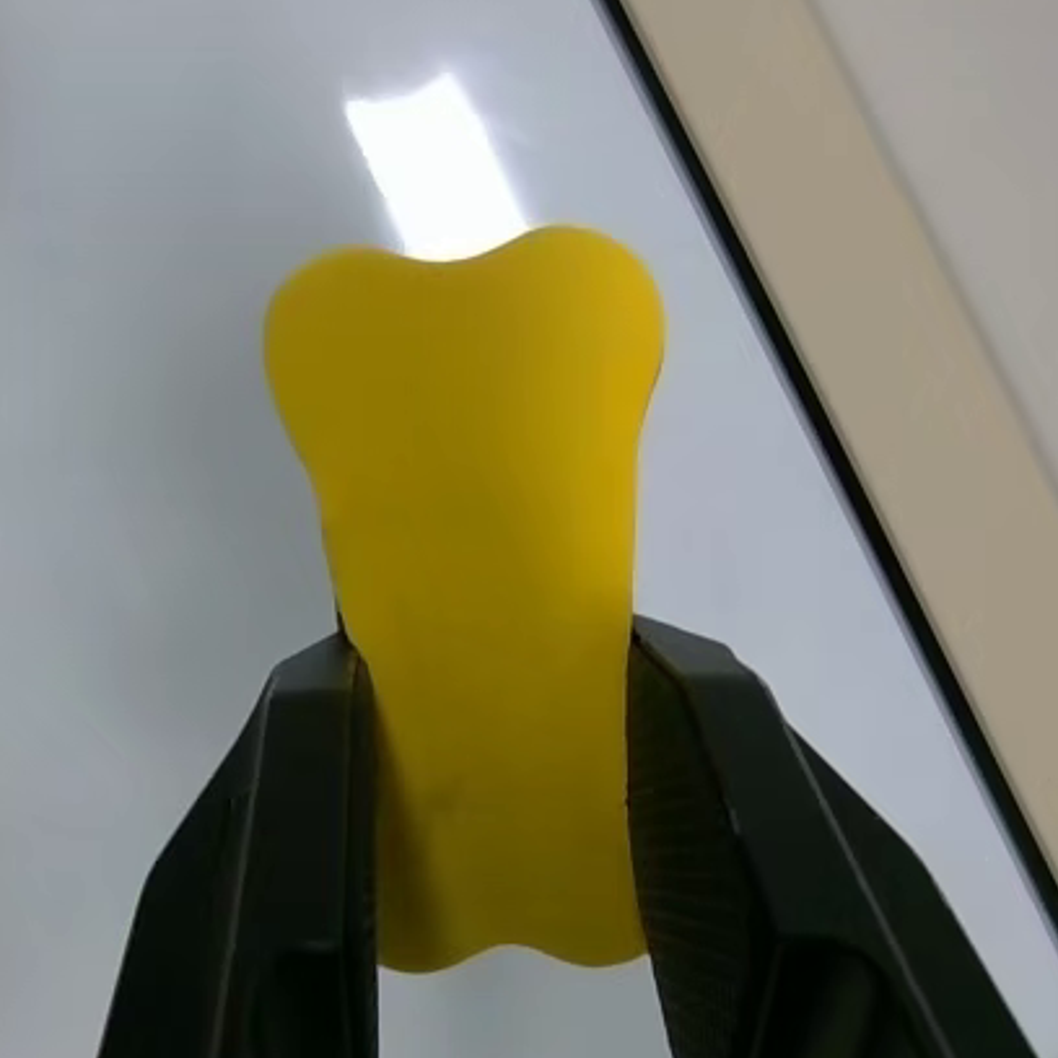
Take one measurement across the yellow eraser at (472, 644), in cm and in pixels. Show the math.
True span ~ 6.4 cm
Opposite edges: (461, 260), (482, 950)
Span in pixels = sqrt((482 - 461)**2 + (950 - 260)**2) = 690 px
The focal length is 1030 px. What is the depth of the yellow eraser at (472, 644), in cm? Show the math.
Distance from the camera = focal length * true span / span in pixels = 1030 * 6.4 / 690 = 9.6 cm
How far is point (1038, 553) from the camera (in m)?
0.200
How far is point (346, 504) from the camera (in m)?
0.094
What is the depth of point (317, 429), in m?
0.094
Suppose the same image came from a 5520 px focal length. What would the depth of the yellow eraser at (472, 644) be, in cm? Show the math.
Distance from the camera = focal length * true span / span in pixels = 5520 * 6.4 / 690 = 51.2 cm
